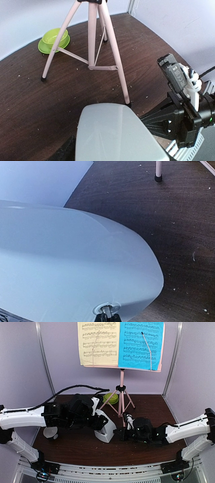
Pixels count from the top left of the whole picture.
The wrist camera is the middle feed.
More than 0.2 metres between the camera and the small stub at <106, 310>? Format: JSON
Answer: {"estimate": false}
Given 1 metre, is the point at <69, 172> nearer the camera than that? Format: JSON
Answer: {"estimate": true}
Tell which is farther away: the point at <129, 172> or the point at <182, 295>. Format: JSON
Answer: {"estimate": "point at <129, 172>"}
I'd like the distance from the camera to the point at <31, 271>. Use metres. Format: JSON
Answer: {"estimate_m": 0.068}
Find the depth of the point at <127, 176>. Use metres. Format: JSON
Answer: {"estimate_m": 0.426}
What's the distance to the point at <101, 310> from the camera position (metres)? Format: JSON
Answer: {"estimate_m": 0.091}
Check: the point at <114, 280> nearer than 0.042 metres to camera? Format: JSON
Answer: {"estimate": false}
